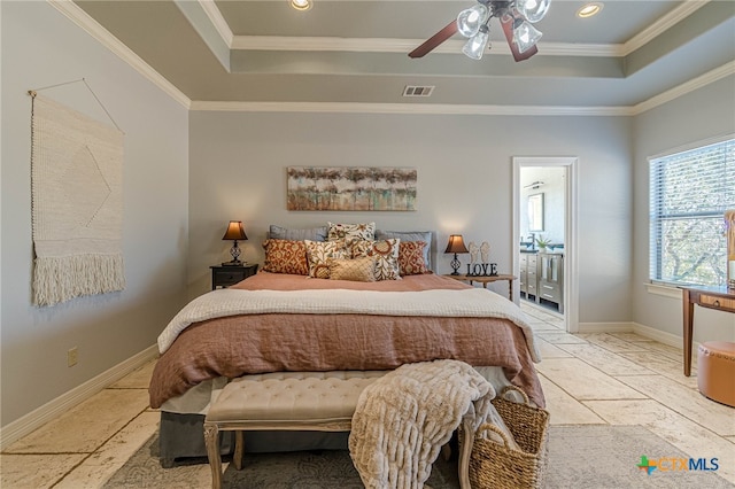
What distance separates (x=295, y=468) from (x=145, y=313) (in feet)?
7.46

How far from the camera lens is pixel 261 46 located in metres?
3.10

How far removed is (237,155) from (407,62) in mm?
2139

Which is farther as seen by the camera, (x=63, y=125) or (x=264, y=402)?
(x=63, y=125)

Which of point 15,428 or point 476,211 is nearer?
point 15,428

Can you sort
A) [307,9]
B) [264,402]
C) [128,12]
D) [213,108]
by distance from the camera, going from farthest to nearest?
[213,108] > [307,9] > [128,12] > [264,402]

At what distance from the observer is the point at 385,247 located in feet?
10.7

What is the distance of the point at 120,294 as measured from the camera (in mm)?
2740

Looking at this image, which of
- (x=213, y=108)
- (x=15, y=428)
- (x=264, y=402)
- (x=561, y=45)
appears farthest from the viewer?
(x=213, y=108)

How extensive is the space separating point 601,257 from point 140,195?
500 cm

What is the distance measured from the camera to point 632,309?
4016 millimetres

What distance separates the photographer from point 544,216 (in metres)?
6.10

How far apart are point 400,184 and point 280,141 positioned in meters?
1.48

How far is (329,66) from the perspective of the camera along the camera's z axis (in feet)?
10.3

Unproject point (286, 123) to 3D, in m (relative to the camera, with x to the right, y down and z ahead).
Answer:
(-0.94, -1.40, 3.87)

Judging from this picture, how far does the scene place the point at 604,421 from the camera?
207 cm

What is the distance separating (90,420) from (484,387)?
237cm

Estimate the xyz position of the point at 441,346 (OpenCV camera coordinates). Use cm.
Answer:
(37, 51, 168)

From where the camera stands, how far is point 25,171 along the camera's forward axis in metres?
1.95

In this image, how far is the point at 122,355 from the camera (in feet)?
9.05

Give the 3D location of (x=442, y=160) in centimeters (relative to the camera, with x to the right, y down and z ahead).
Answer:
(90, -101, 398)

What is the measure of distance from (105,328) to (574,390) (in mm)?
3598

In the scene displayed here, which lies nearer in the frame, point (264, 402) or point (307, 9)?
point (264, 402)
